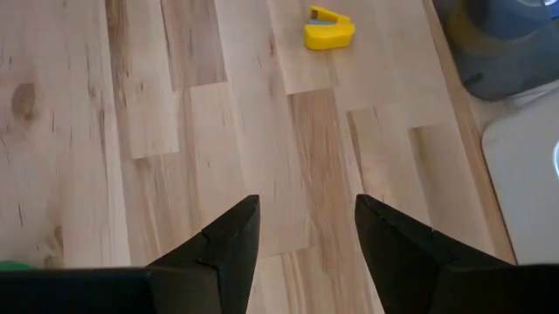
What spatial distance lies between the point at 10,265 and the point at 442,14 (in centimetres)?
37.7

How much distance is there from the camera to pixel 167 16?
0.23 metres

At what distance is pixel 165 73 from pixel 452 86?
0.767 ft

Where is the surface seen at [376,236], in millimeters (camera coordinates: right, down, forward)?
(27, 24, 86)

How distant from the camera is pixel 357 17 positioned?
0.24m

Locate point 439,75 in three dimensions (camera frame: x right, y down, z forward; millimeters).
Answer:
(128, -68, 234)

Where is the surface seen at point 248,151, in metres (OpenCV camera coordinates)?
(-0.029, -0.005, 0.214)

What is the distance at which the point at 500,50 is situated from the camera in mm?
204

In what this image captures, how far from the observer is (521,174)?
0.19 metres

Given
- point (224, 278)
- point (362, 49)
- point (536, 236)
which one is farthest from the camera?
point (362, 49)

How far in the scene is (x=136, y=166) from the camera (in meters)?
0.21

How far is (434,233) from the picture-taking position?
7.2 cm

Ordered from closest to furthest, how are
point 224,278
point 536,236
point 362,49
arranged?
point 224,278, point 536,236, point 362,49

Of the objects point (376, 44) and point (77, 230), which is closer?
point (77, 230)

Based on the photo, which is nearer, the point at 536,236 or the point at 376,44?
the point at 536,236

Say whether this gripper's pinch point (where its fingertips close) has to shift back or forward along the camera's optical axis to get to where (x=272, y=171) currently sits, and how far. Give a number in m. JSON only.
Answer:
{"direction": "forward", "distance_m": 0.104}

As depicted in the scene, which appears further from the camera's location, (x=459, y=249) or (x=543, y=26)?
(x=543, y=26)

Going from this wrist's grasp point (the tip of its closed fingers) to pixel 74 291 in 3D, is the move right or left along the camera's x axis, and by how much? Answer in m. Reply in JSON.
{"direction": "left", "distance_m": 0.037}

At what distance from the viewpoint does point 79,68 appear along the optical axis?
0.22 meters

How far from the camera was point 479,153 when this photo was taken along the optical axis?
0.738ft

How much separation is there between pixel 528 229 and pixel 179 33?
296 millimetres

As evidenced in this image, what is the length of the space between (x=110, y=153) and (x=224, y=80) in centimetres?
10.1

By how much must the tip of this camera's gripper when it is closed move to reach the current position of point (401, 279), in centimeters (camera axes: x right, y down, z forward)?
(1.9, 1.3, -3.7)

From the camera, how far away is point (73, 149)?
0.21 metres

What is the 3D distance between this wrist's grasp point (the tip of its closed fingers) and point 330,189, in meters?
0.11

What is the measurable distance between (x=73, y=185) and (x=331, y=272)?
197 mm

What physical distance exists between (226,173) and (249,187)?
0.067ft
